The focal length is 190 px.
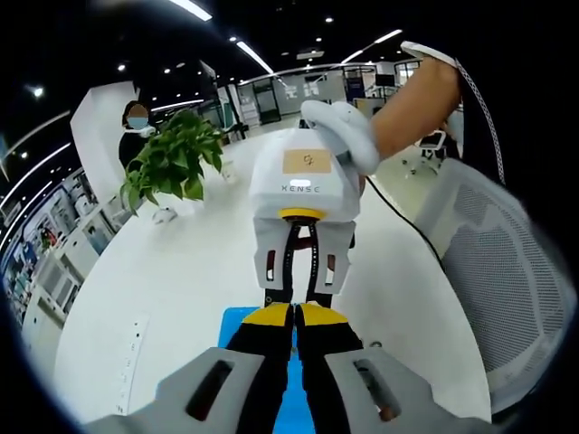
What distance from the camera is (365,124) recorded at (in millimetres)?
99

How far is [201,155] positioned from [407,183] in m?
1.990

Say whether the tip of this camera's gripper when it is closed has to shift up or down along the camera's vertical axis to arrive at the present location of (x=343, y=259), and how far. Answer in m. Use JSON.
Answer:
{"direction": "up", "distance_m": 0.025}

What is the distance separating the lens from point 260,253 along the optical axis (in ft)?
0.533

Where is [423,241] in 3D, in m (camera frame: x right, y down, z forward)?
(0.251, 0.045, 0.304)

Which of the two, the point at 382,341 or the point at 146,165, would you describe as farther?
the point at 146,165

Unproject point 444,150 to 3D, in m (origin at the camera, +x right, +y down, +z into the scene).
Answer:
(1.792, -0.802, 1.629)

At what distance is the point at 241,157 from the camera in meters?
1.055

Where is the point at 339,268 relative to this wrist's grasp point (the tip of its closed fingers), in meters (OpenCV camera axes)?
(0.035, -0.017, 0.034)

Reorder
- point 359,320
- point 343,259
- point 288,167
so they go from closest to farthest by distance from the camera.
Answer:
point 288,167 < point 343,259 < point 359,320

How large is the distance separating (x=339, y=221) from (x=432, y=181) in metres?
2.228

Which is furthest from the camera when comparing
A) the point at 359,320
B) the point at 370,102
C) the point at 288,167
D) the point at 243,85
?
the point at 243,85

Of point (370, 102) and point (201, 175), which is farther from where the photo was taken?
point (370, 102)

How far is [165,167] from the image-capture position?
0.424m

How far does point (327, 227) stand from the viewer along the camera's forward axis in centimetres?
15.2

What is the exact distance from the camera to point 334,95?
5.098m

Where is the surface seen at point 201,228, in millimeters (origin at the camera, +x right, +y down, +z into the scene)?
(-268, 29, 512)

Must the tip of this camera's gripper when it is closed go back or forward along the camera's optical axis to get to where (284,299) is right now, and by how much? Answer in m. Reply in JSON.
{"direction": "forward", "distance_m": 0.039}

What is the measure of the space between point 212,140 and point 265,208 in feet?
1.631

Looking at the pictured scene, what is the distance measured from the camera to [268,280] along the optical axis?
0.158 meters

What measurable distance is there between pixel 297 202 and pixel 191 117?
575mm

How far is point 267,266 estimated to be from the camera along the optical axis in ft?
0.524

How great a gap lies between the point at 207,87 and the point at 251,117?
194.65 inches

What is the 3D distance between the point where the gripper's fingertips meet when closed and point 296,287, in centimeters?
19.4

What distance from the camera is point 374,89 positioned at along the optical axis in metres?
3.820

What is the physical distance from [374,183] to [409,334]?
0.421 metres

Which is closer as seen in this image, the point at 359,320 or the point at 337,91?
the point at 359,320
